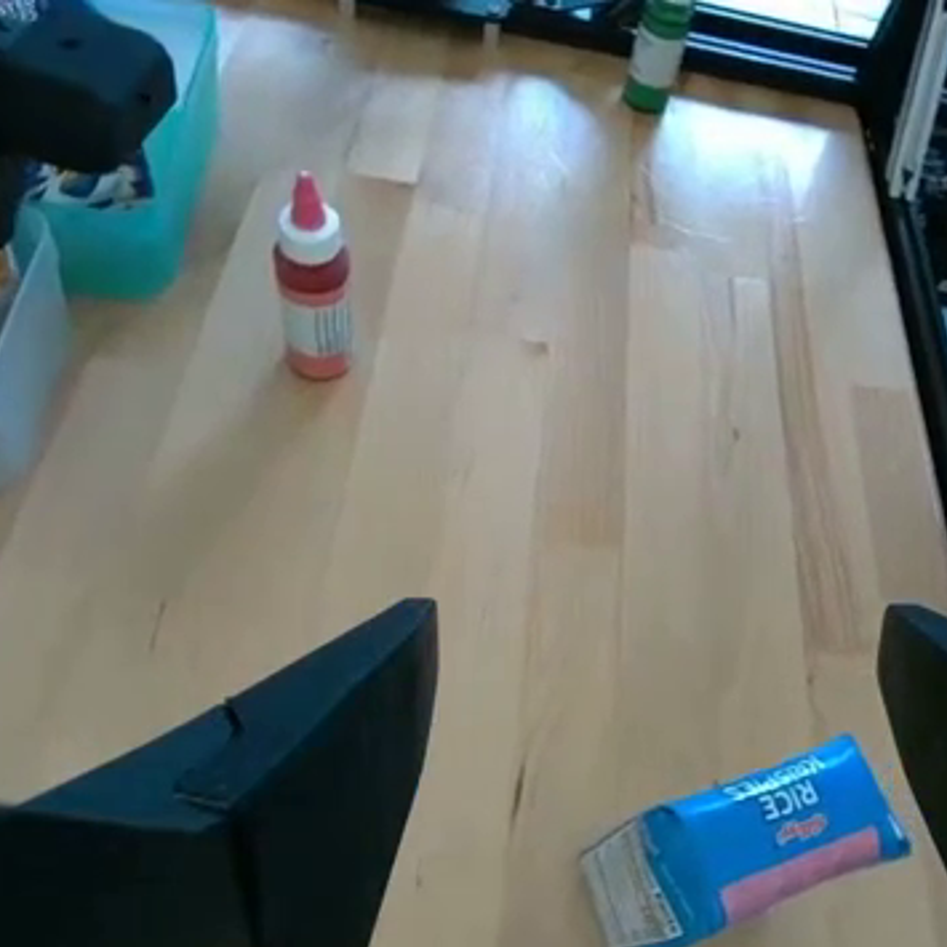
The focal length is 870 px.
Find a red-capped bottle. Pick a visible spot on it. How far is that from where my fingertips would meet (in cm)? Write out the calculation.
Where the fingertips would meet: at (656, 639), depth ~ 11.0 cm
Red-capped bottle: at (310, 254), depth ~ 39.0 cm
Forward = object depth - fingertip depth = 39.0 - 11.0 = 28.0 cm
Right of the fingertips ~ -13.0 cm
Down from the fingertips ~ -12.5 cm
Straight-line distance = sqrt(forward**2 + right**2 + down**2) = sqrt(28.0**2 + (-13.0)**2 + (-12.5)**2) = 33.3 cm
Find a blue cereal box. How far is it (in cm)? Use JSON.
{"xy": [785, 828], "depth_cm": 25.2}
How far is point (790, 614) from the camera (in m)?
0.440
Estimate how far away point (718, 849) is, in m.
0.247
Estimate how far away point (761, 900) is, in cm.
24.7
